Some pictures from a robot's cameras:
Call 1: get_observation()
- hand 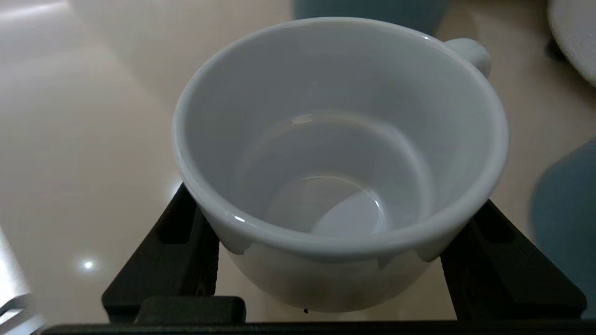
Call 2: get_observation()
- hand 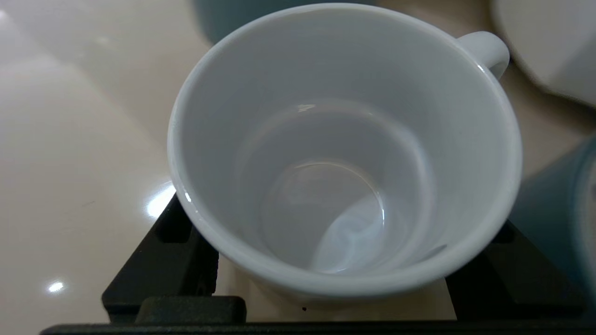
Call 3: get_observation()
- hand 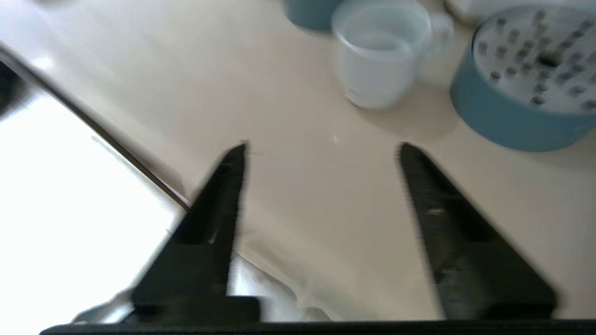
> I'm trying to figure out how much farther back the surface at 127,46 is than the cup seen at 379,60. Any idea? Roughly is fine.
Roughly 169 millimetres
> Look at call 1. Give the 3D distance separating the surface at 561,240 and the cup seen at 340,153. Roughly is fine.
Roughly 119 millimetres
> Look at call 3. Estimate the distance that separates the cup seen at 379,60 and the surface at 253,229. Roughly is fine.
Roughly 164 millimetres
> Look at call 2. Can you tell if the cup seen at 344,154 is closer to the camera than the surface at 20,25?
Yes
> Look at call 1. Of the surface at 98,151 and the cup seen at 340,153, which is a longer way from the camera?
The surface at 98,151
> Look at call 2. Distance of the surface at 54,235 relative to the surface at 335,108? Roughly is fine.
Roughly 113 millimetres
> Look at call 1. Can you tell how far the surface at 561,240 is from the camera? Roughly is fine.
Roughly 145 millimetres
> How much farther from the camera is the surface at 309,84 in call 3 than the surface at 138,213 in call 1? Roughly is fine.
145 millimetres
